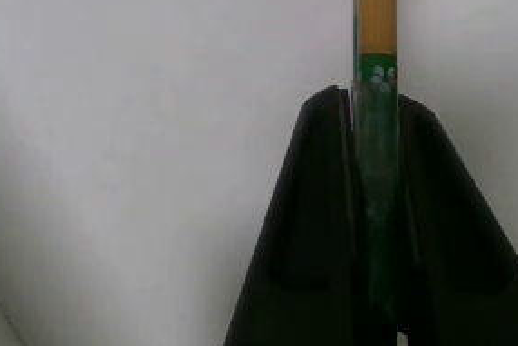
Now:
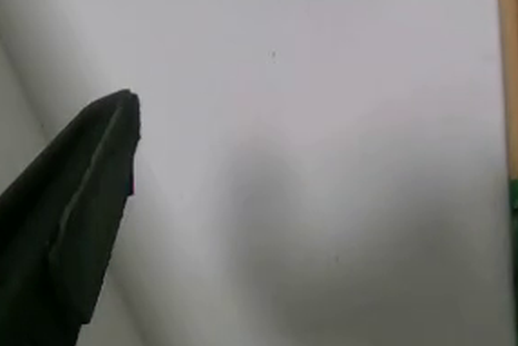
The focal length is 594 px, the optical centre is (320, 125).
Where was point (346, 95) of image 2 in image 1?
out of view
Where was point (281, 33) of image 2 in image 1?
out of view
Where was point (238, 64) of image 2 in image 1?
out of view
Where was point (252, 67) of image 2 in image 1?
out of view
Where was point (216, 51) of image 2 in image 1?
out of view
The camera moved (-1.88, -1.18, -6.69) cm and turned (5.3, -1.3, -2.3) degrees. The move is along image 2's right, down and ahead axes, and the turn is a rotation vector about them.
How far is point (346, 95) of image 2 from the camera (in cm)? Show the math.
In image 1: out of view, so can't triangulate
Depth by eye ≈ 24.8 cm
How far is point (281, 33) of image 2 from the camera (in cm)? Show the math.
In image 1: out of view, so can't triangulate
Depth by eye ≈ 25.0 cm
